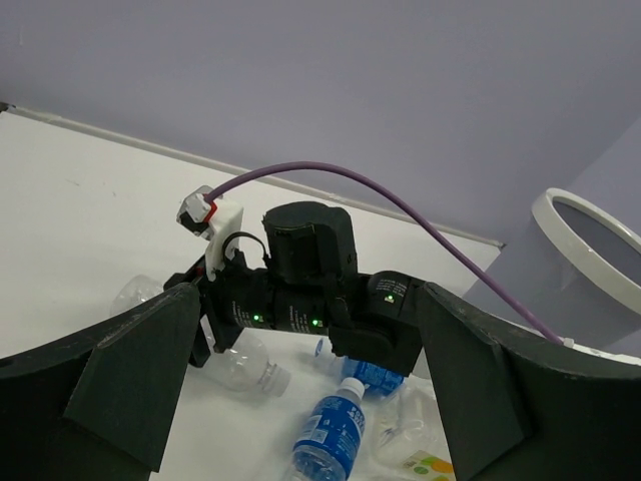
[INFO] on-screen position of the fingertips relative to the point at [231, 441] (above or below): above
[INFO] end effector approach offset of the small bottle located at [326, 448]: 0.5 cm
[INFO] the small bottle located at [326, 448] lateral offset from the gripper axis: right: 0.8 cm
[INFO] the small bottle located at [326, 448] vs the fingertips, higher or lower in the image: lower
